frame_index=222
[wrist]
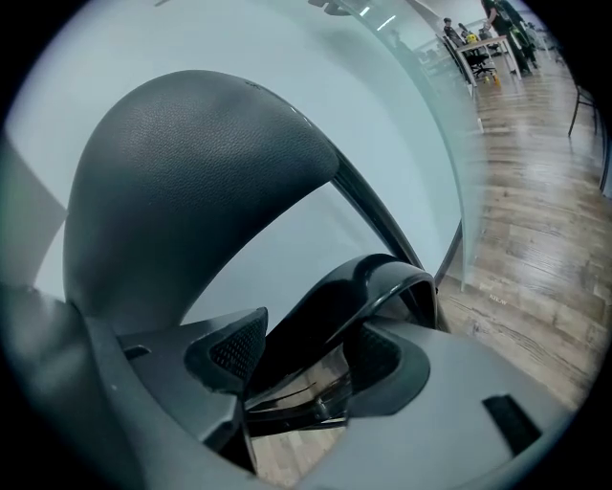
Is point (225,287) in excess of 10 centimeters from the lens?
Yes
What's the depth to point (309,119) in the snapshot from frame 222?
~20.0 centimeters
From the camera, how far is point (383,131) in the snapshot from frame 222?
~25.3 centimeters
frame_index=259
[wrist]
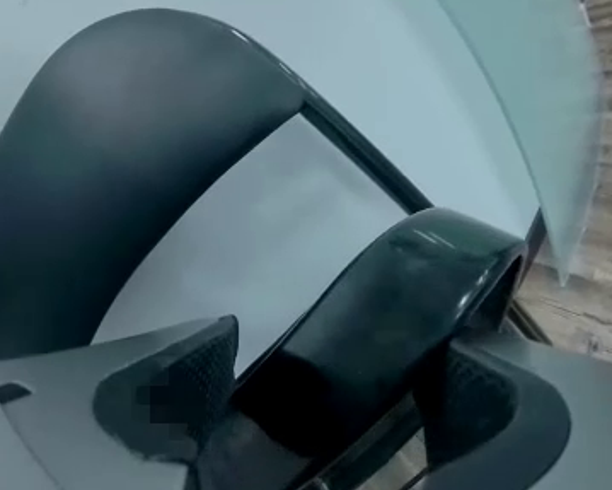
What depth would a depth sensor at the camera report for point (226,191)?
~30.9 centimeters
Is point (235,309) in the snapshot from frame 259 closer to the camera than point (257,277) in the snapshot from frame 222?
No
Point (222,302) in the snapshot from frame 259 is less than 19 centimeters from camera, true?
No
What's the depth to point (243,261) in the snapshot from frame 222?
~22.5 centimeters
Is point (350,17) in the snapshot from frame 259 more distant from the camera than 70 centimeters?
No
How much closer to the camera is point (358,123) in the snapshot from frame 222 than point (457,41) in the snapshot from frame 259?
11.9 centimeters
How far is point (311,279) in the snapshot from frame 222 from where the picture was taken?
~27.5 centimeters
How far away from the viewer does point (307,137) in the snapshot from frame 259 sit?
~32.2 centimeters
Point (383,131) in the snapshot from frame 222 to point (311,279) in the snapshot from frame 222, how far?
~36.3 centimeters
